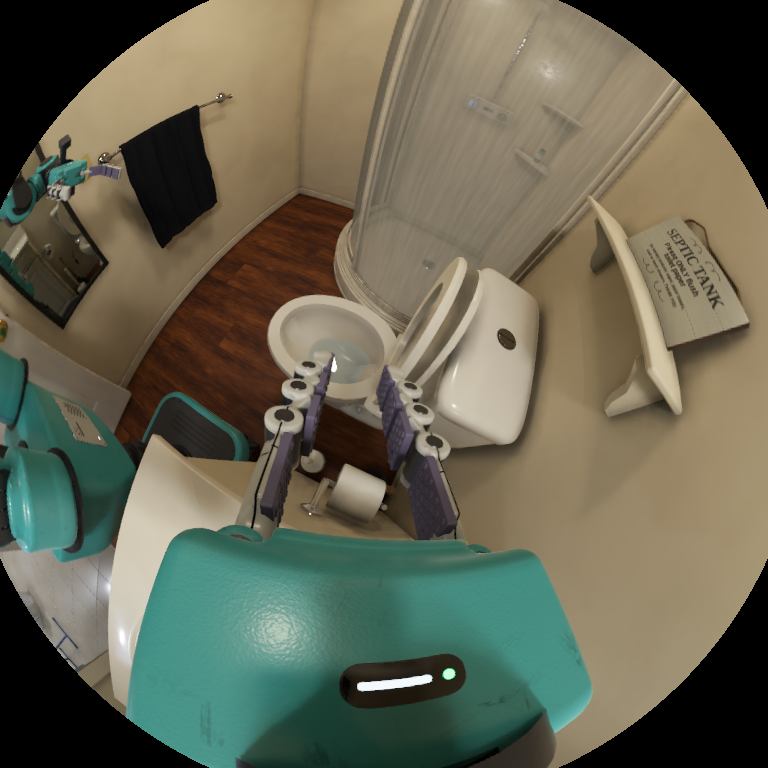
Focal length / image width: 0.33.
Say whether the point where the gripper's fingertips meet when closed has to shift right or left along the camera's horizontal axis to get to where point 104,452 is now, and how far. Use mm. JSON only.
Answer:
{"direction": "left", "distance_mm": 557}

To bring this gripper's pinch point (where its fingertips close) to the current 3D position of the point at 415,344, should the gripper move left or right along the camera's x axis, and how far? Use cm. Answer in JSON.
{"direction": "right", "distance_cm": 6.9}

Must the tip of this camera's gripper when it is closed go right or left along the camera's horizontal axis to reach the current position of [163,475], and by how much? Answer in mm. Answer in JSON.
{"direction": "left", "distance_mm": 261}

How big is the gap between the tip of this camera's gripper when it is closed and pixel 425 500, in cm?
8.3

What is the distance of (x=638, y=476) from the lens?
0.538ft

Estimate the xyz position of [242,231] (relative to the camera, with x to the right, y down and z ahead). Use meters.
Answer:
(-0.974, -1.049, 1.341)

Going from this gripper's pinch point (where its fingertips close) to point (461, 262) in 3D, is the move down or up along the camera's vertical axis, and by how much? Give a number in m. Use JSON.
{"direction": "up", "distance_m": 0.221}

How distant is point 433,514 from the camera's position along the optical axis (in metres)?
0.074

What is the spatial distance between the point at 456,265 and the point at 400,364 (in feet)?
0.707

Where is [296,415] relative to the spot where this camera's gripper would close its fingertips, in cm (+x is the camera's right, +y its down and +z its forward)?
(-1.6, 0.9, -5.8)

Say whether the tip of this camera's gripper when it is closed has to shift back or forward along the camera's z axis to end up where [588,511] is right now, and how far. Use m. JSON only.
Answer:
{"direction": "forward", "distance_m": 0.062}

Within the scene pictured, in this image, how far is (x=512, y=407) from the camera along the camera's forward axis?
42.2 centimetres

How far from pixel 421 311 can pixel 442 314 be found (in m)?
0.307

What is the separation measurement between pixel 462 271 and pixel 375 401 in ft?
1.153

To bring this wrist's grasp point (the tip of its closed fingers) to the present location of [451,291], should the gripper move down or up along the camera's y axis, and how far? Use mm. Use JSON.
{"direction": "up", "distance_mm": 150}

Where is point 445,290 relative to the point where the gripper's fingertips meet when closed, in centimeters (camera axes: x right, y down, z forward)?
(11.9, -15.9, 24.9)

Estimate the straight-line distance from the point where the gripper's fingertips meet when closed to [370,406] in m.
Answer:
0.634

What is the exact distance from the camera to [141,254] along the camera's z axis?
0.707 metres

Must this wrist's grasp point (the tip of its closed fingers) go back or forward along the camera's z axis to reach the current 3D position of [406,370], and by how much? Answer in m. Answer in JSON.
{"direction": "forward", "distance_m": 0.291}

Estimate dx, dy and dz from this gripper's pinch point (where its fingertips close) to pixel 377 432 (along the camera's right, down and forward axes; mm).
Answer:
(-14, 226, 1031)
